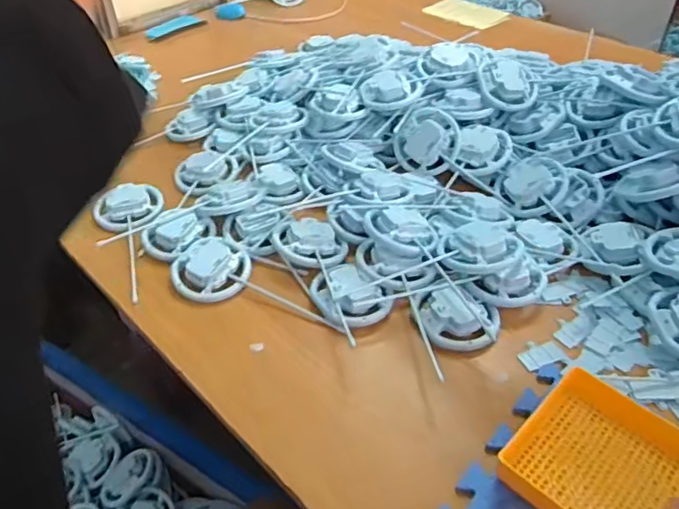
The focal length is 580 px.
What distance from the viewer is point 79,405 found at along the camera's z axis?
120.0 centimetres

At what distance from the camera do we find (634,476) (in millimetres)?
597

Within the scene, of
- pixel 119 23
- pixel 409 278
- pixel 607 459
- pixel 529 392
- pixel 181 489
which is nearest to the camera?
pixel 607 459

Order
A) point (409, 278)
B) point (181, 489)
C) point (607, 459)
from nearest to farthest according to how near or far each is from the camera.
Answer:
point (607, 459) → point (409, 278) → point (181, 489)

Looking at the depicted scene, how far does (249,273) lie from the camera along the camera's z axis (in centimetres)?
79.6

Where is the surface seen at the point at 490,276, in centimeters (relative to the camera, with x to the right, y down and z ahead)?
(19.2, 2.7, 76.0)

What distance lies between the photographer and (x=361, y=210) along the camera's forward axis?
2.759 ft

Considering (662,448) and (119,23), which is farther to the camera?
(119,23)

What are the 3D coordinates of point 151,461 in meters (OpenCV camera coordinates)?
(-0.343, 0.374, 1.051)

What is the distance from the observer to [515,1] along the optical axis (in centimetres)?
254.0

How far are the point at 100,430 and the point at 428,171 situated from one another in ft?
2.60

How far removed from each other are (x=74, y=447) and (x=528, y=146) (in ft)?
3.27

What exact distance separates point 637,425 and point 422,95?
0.64 metres

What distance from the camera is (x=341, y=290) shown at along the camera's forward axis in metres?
0.74

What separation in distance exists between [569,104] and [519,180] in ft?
0.66

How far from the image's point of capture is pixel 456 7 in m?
1.67

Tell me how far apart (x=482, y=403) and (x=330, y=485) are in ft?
0.64

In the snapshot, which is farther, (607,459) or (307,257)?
(307,257)

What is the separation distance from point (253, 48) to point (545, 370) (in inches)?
49.24

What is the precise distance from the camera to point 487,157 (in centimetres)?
93.9

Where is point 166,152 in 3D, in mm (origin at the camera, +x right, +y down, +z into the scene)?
(-323, -190, 1050)

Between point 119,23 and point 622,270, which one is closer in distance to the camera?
point 622,270

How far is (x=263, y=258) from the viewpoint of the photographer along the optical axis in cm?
82.1
